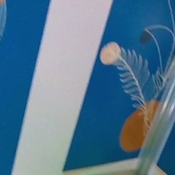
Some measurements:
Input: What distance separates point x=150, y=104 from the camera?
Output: Roughly 87cm
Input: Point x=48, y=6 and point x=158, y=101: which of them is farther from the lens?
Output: Point x=158, y=101
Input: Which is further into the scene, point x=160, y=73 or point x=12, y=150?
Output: Point x=160, y=73
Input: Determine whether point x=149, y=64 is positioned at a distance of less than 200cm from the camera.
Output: Yep
